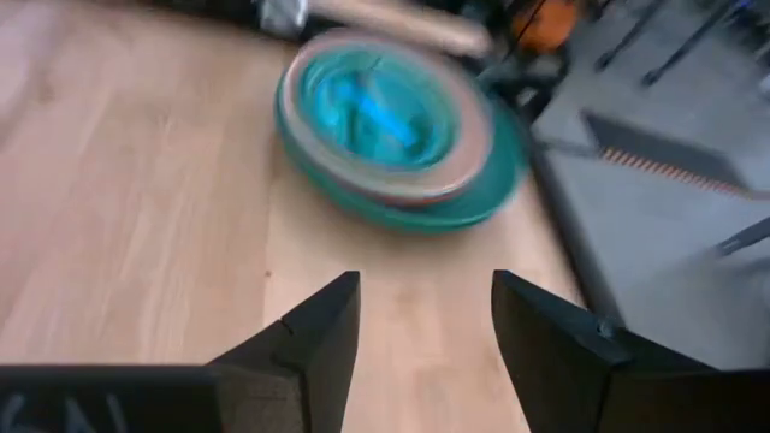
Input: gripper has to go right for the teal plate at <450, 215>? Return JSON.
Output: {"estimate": true}
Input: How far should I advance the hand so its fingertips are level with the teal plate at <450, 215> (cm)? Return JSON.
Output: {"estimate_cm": 21.8}
